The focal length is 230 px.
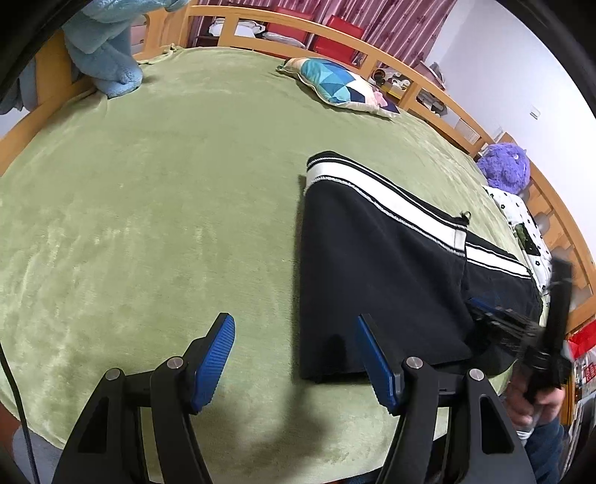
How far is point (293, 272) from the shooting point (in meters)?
0.203

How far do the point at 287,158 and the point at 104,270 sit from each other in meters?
0.266

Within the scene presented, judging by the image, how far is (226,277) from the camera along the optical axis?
0.179 meters

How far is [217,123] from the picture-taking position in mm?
306

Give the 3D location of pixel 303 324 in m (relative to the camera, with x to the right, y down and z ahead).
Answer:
(0.007, 0.049, 0.167)

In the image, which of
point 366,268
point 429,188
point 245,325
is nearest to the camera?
point 245,325

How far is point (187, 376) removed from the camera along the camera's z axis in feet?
0.221

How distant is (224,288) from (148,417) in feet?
0.383

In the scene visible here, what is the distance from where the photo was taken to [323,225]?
203 mm

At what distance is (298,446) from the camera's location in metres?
0.126

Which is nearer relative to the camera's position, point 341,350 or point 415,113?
point 341,350

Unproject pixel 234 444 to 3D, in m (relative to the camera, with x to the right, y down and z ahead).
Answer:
(-0.041, 0.125, 0.114)

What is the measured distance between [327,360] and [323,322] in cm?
2.9

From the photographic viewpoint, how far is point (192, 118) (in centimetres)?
29.8

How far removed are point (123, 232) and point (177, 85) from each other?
0.446m

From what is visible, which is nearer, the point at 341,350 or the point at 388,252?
the point at 341,350

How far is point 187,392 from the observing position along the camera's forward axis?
6.2 cm
